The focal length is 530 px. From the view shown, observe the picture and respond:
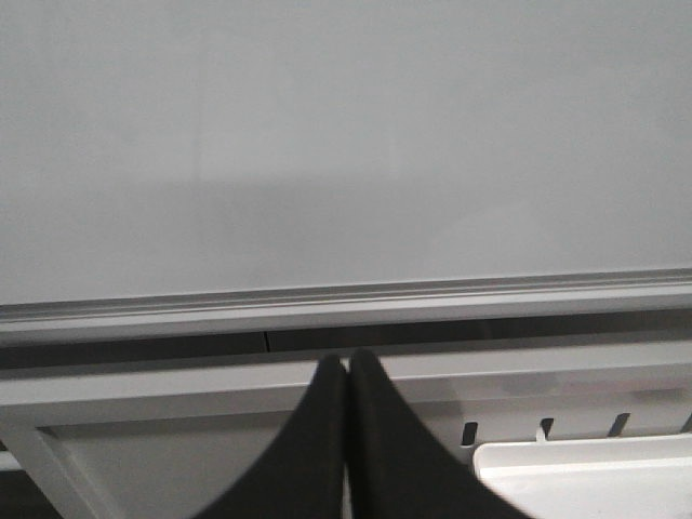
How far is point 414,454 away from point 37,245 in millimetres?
215

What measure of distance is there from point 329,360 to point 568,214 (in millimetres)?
179

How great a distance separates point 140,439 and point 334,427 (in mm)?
256

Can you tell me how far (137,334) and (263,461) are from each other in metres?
0.185

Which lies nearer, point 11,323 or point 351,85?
point 351,85

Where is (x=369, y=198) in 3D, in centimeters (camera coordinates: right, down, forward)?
(0.8, -2.2, 23.0)

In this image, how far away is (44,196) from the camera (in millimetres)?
219

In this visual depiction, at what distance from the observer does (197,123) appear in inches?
8.24

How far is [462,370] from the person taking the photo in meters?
0.257

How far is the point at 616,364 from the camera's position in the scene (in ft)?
0.850

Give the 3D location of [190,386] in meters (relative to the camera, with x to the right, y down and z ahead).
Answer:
(-0.078, 0.068, 0.262)

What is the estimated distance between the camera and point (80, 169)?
8.41 inches

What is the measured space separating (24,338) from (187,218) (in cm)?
9.0

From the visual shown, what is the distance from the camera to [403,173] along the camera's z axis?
0.231 meters

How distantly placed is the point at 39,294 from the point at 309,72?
0.524 feet

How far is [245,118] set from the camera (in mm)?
212

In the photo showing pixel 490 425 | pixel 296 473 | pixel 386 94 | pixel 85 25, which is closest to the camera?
pixel 296 473

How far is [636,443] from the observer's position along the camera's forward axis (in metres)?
0.311

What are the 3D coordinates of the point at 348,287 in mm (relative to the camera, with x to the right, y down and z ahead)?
(-1, 18, 238)

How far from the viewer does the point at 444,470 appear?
0.232 ft

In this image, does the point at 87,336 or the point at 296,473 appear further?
the point at 87,336

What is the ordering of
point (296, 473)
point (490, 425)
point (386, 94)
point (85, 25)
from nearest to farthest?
point (296, 473), point (85, 25), point (386, 94), point (490, 425)

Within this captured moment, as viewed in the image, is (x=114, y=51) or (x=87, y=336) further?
(x=87, y=336)
